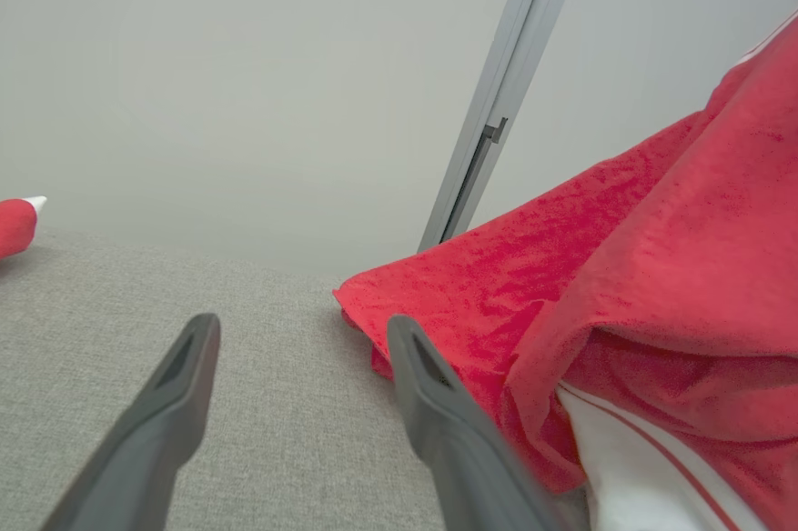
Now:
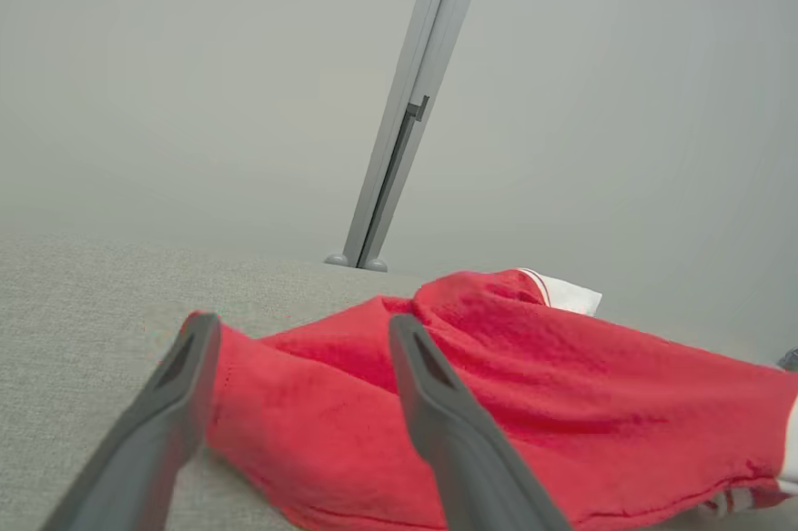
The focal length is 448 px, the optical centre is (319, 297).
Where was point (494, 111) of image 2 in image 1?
[575, 132]
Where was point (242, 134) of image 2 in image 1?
[316, 153]
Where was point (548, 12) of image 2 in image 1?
[637, 31]
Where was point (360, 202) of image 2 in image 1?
[430, 222]
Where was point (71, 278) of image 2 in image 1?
[168, 296]
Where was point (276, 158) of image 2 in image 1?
[348, 177]
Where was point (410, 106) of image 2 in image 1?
[487, 128]
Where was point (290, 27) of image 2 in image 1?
[370, 49]
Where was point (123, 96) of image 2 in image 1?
[205, 116]
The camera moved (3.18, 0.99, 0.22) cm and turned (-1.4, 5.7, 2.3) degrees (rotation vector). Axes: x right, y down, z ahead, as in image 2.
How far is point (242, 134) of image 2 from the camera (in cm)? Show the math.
Same point in image 1: (316, 153)
Lens distortion: small
Without the rotation = (316, 153) rotated by (1.4, -5.7, -2.3) degrees = (265, 141)
Parallax in x = 265 - 242 = 23 px
Pixels from centre = 265 - 319 = -54 px
Depth = (focal length * move right - pixels from centre * move ahead) / parallax = (448 * 3.18 - (-54) * 0.22) / 23 = (1424.64 - (-11.88)) / 23 = 1436.52 / 23 = 62.5 cm
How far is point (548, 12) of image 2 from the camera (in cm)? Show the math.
Same point in image 1: (637, 31)
Lens distortion: too large to triangulate
Depth ~ 58.0 cm
